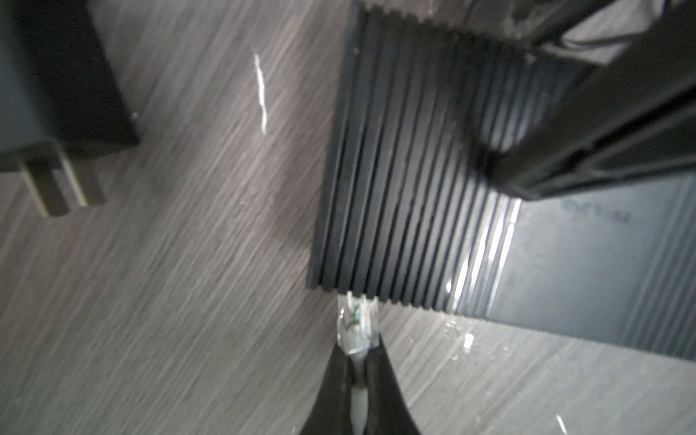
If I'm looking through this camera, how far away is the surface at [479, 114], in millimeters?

62 millimeters from the camera.

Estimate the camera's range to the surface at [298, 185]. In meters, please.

Looks like 0.088 meters.

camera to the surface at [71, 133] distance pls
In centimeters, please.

It's roughly 6.5 centimeters from the lens.

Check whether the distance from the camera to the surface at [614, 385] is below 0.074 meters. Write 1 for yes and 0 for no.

0

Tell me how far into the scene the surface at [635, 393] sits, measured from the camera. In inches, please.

About 4.1 inches.

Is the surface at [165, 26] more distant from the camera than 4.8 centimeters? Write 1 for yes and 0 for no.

1

